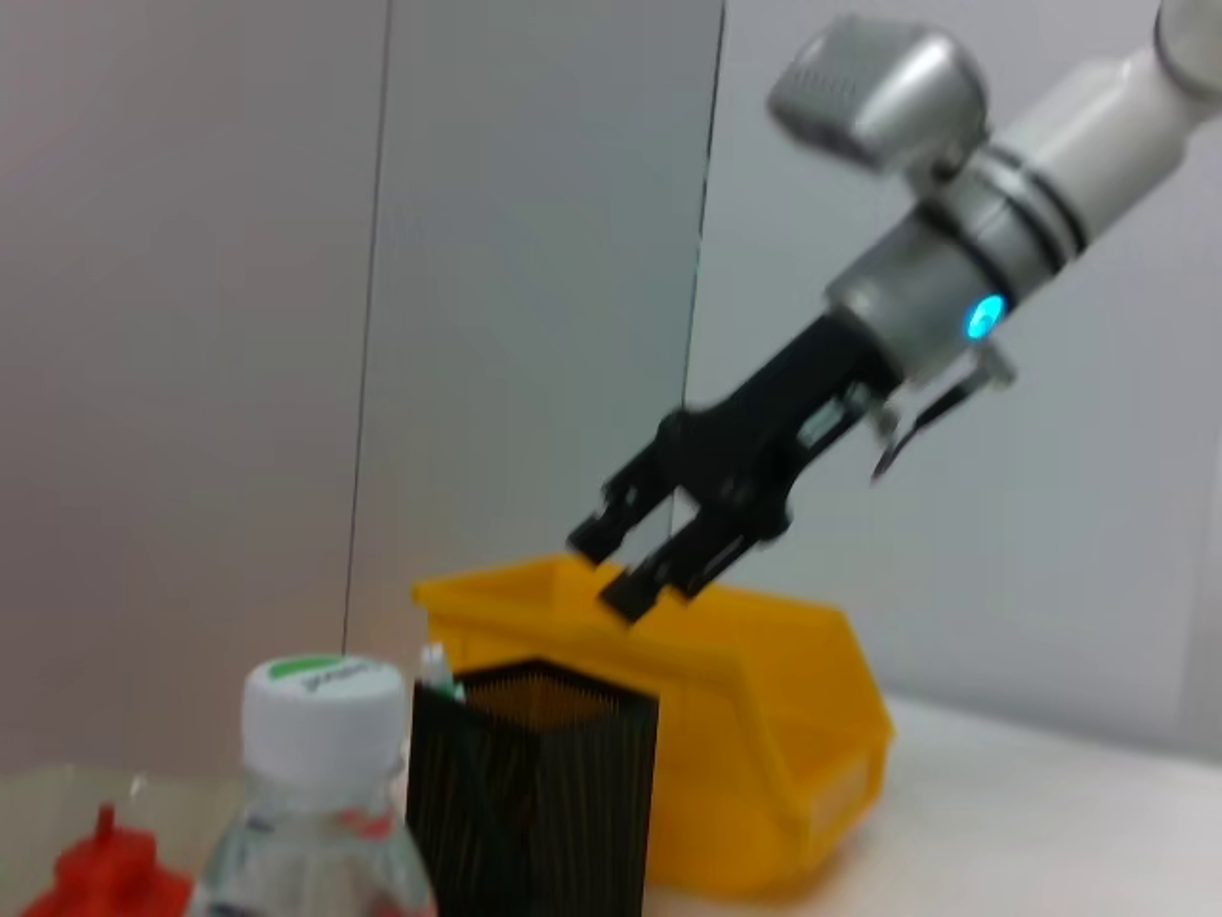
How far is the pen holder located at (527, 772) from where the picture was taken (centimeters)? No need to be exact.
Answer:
42 centimeters
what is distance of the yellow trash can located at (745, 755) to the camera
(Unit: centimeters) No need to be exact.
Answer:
51 centimeters
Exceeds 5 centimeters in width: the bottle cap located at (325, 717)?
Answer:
No
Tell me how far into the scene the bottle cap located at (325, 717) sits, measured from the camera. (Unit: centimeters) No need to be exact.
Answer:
22 centimeters
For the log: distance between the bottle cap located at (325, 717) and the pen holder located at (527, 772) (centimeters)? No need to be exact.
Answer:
21 centimeters
